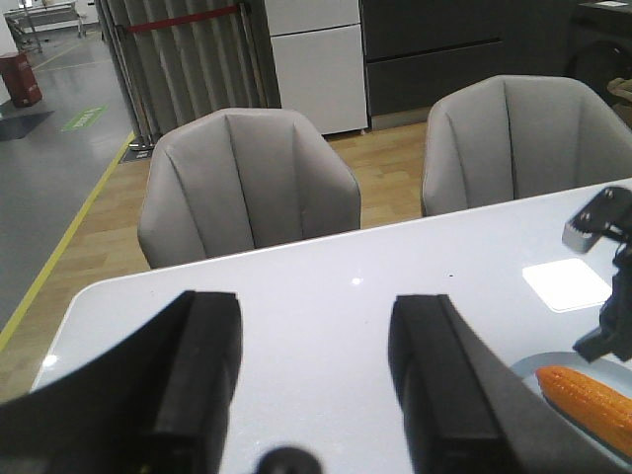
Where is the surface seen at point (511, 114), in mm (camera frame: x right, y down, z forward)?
(438, -228, 1099)

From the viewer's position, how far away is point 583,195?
0.935 m

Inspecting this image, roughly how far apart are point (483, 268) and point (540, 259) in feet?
0.303

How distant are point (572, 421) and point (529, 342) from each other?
12.1 centimetres

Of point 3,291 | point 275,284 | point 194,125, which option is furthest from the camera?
point 3,291

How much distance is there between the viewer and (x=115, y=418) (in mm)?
68

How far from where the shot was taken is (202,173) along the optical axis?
1.127 metres

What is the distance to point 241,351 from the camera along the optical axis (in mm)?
114

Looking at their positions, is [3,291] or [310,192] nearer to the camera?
[310,192]

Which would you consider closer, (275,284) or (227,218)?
(275,284)

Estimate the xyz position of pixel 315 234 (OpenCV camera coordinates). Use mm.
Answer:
(-3, 47, 1170)

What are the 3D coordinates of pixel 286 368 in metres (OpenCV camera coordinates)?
(-0.040, 0.205, 0.648)

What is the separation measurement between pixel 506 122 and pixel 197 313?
43.94 inches

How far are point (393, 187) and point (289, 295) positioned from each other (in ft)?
7.069

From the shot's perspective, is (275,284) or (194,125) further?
(194,125)

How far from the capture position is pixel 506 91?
110.5 centimetres

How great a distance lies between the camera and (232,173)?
3.808 ft

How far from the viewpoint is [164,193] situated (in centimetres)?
107.1

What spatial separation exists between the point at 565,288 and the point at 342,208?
51.7 centimetres

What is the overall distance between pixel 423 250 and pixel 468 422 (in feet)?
2.584

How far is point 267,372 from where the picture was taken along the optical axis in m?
0.645

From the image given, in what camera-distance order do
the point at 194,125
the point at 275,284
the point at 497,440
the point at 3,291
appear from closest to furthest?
1. the point at 497,440
2. the point at 275,284
3. the point at 194,125
4. the point at 3,291

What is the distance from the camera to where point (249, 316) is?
2.463 ft
